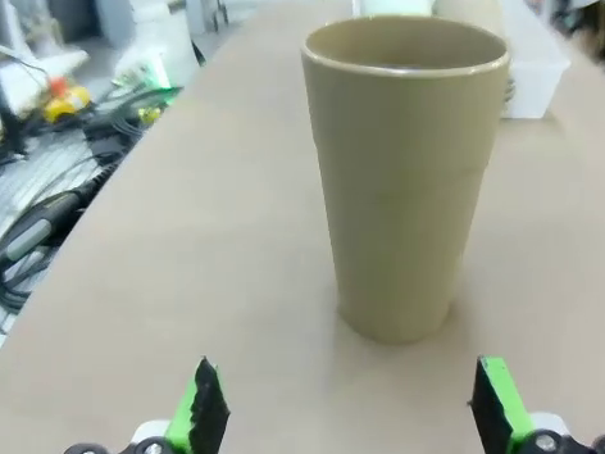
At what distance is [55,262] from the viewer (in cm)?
33.3

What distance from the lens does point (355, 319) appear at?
0.25 metres

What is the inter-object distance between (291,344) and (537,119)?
14.32 inches

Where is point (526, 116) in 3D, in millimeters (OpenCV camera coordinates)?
(233, -118, 440)

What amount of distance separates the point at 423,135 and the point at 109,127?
2.553 feet

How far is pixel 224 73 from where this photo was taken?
60.8 cm

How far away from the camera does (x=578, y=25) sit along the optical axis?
189.6 centimetres

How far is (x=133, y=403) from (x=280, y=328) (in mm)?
95

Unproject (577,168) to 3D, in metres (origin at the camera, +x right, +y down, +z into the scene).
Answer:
(0.247, -0.054, 0.367)

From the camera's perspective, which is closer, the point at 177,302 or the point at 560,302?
the point at 560,302

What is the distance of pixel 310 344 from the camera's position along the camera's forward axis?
0.26 metres

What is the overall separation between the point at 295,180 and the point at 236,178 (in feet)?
0.17

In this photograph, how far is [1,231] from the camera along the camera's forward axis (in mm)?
626

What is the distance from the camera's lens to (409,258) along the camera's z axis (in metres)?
0.20

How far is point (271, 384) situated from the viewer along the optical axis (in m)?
0.24

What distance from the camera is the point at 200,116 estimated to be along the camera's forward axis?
507 millimetres

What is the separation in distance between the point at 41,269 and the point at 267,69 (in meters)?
0.40

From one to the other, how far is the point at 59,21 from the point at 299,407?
17.269 feet

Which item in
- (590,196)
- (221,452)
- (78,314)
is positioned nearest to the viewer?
(221,452)

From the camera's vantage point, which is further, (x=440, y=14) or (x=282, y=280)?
(x=440, y=14)

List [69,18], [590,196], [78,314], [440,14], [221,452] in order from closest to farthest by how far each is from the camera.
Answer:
[221,452], [78,314], [590,196], [440,14], [69,18]

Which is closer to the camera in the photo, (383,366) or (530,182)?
(383,366)

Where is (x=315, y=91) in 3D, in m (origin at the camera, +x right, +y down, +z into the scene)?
(0.005, -0.052, 0.173)
